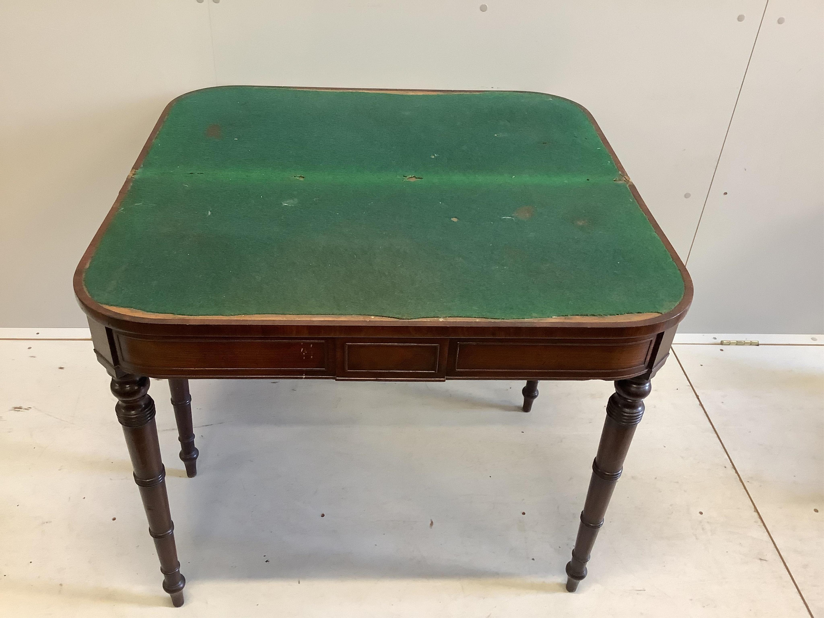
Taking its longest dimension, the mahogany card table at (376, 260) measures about 0.9 m.
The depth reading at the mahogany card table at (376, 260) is 1.6 m.
